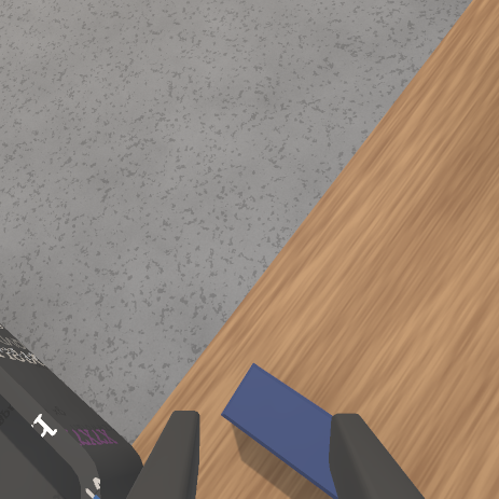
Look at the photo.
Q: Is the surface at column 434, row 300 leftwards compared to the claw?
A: nope
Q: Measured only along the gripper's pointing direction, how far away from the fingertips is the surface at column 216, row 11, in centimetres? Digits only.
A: 16.1
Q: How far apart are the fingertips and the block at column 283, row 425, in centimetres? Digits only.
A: 2.9
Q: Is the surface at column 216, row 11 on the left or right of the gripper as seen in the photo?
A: left
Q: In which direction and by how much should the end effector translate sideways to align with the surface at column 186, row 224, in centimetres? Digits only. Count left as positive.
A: +2.9
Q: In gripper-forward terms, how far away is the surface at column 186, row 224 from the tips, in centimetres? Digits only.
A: 9.2
